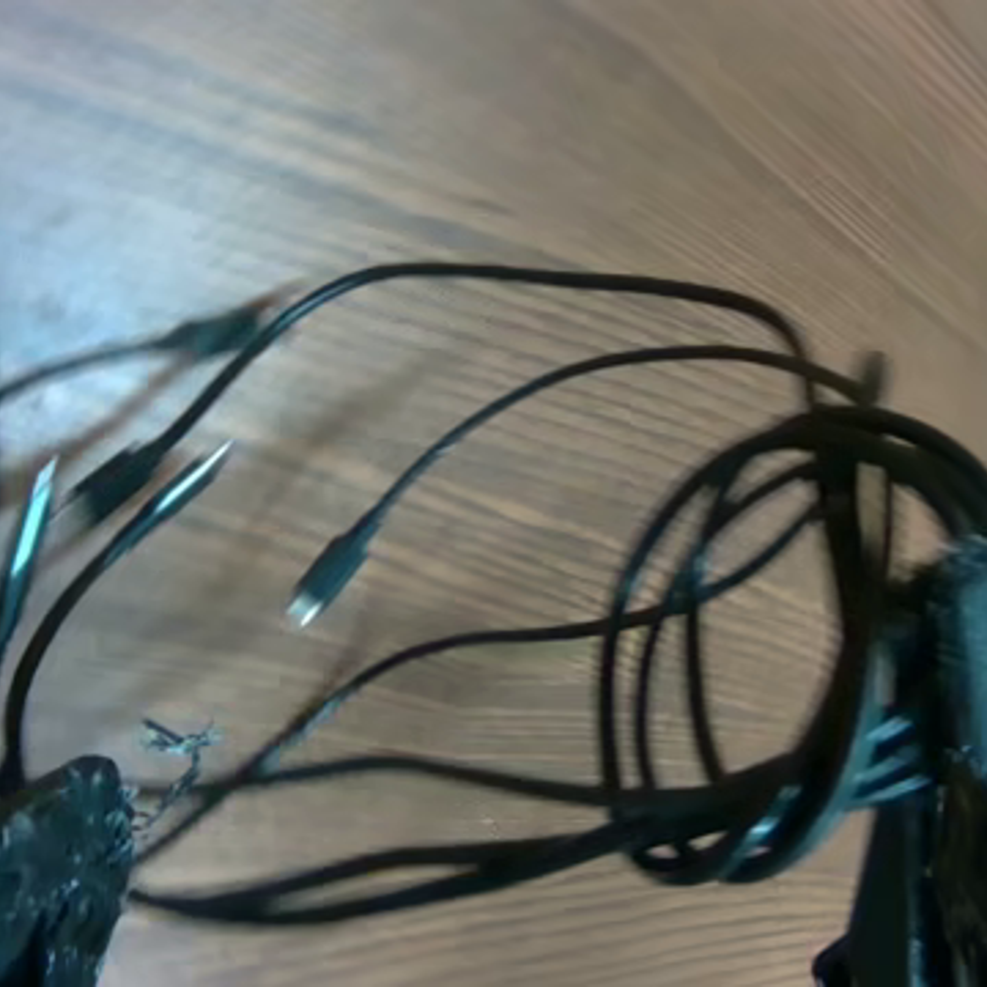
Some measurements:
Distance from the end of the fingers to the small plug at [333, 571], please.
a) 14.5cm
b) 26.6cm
b
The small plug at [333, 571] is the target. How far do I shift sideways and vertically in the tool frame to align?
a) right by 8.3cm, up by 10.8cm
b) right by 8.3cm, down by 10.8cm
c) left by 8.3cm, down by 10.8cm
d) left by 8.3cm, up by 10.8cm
c
